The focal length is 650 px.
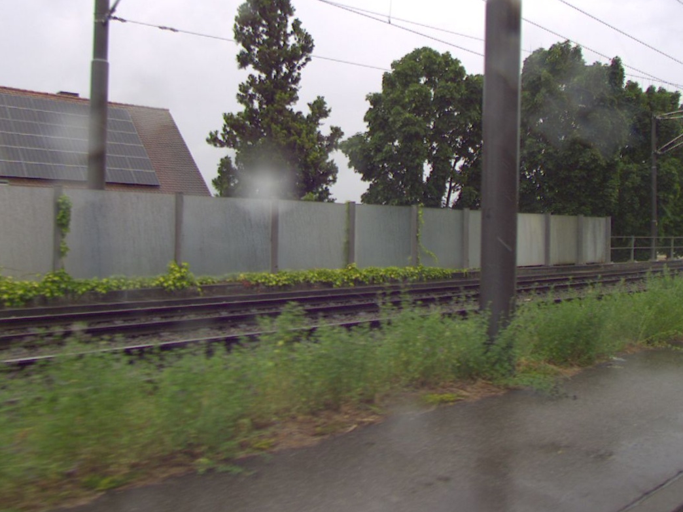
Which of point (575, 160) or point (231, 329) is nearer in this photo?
point (231, 329)

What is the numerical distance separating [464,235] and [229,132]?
1254cm

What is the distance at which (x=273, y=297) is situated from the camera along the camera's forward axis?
44.3 ft

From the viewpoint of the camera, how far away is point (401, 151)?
20048mm

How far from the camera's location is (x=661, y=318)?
830 centimetres

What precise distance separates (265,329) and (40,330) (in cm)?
296

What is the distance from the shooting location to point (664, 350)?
820 cm

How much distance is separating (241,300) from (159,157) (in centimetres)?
1982

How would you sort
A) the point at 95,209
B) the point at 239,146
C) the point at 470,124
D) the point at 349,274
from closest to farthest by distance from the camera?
the point at 95,209 → the point at 349,274 → the point at 470,124 → the point at 239,146

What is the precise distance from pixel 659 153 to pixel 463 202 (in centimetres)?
1750

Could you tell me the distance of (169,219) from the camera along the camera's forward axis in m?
12.8

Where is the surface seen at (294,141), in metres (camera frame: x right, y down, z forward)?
(-1.94, -4.41, 25.84)

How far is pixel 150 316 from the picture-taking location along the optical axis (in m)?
10.4

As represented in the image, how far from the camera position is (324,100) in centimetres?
2671

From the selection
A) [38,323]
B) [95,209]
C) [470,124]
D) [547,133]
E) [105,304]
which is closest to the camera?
[38,323]

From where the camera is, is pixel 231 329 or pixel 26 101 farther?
pixel 26 101

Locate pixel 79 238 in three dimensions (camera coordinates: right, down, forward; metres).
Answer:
(-4.81, -0.30, 11.57)

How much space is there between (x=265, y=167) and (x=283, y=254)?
480 inches

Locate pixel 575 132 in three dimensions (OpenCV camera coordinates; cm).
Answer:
(926, -476, 2650)

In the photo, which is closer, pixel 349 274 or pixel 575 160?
pixel 349 274

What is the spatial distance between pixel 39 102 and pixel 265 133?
10313 mm

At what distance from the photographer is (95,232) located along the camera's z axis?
1176cm

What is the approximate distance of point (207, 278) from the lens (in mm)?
13409
